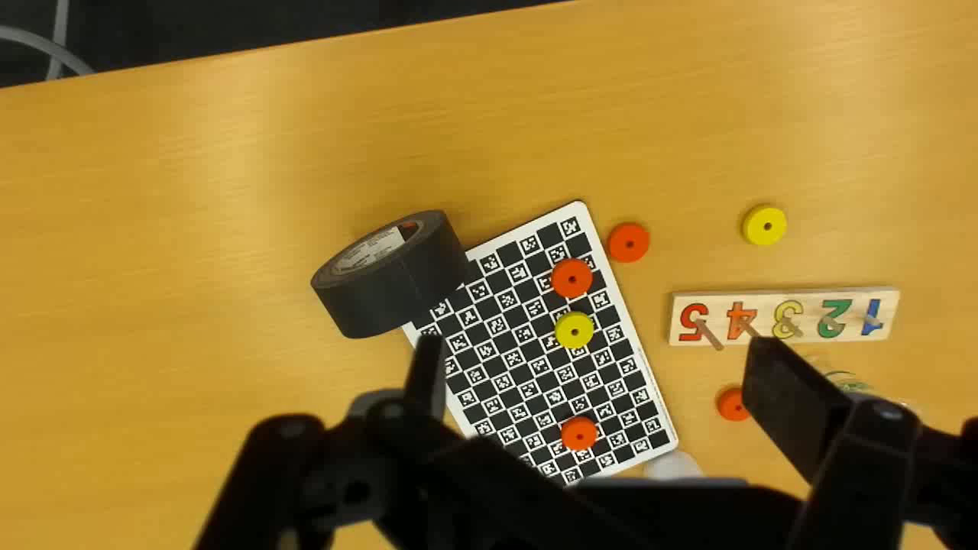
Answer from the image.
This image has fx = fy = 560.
- I'd like to know the width of the orange disc at column 571, row 277. Report lengths in millimetres.
- 38 millimeters
- Report the depth value at the yellow disc at column 575, row 327. Report lengths in millimetres.
- 537 millimeters
- What's the spatial distance between the checkered board at column 524, row 383 and the orange disc at column 571, row 277 (millimetres)?
- 119 millimeters
